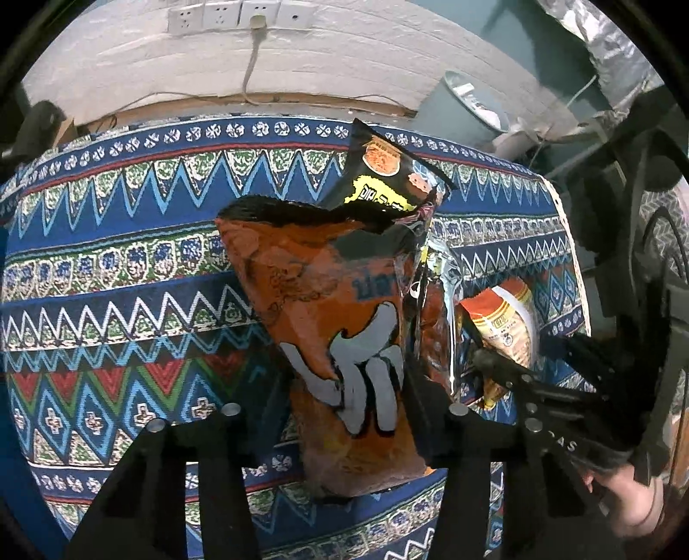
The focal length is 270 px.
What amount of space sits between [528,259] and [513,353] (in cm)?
14.5

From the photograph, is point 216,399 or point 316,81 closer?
point 216,399

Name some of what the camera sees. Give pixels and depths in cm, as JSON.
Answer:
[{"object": "patterned tablecloth", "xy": [128, 268], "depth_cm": 11.2}, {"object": "large orange snack bag", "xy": [335, 328], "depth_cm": 8.7}]

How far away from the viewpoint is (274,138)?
0.148 meters

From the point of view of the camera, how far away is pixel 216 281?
13.4 centimetres

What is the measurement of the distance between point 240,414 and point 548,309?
31.4cm

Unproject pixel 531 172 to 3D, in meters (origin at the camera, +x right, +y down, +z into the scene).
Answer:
(0.258, -0.162, 0.266)

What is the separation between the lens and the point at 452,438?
65 mm

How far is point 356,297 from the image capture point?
86mm

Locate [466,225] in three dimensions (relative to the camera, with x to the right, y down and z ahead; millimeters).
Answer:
(111, -58, 214)

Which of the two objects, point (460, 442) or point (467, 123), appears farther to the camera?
point (467, 123)

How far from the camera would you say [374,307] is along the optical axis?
0.279 feet

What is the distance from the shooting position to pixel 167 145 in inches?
4.74

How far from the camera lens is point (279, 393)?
0.090m

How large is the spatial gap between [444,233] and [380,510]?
8.51 inches

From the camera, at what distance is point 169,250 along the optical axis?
125 millimetres

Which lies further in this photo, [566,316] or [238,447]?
[566,316]

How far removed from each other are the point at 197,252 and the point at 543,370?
1.090 feet
